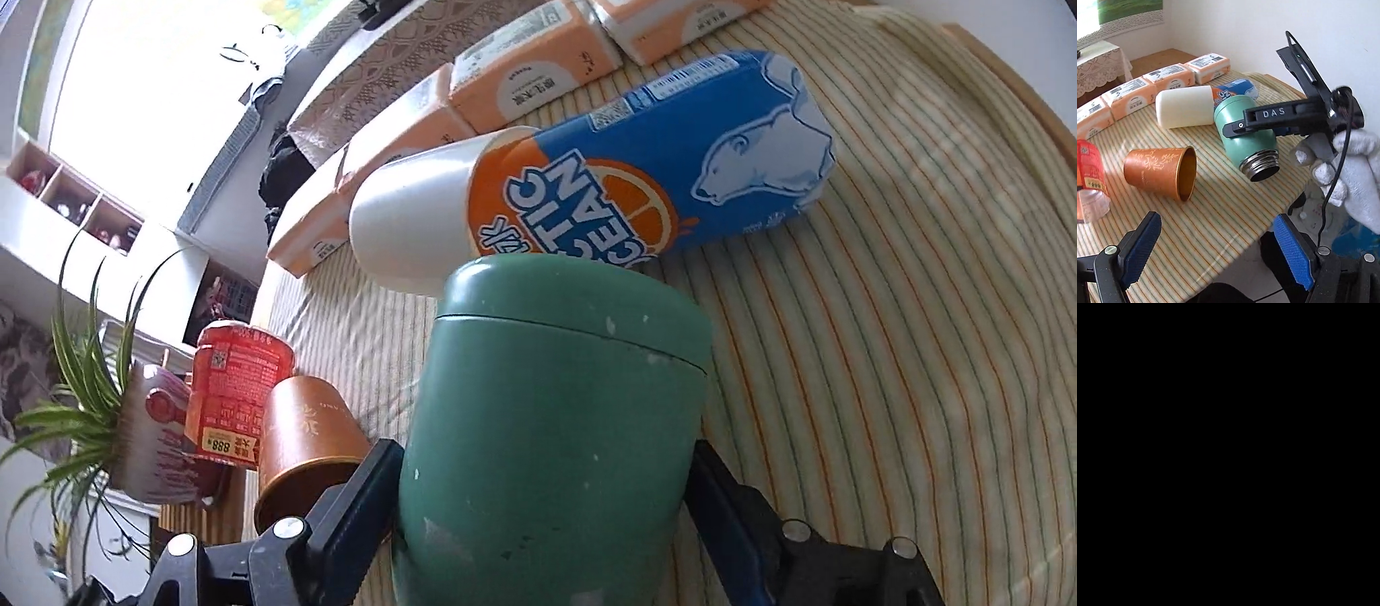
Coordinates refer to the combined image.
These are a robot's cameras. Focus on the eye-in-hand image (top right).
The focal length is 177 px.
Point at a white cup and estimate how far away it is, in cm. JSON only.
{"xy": [1186, 111], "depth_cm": 29.9}
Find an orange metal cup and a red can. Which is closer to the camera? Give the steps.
Orange metal cup: at (1163, 169), depth ≈ 21.0 cm
Red can: at (1080, 177), depth ≈ 17.7 cm
Compare the depths: 17.7 < 21.0
Closer: red can
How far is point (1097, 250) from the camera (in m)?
0.189
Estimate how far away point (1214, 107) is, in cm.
30.0
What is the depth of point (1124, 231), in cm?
21.4
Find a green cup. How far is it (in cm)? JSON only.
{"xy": [1249, 146], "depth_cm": 21.7}
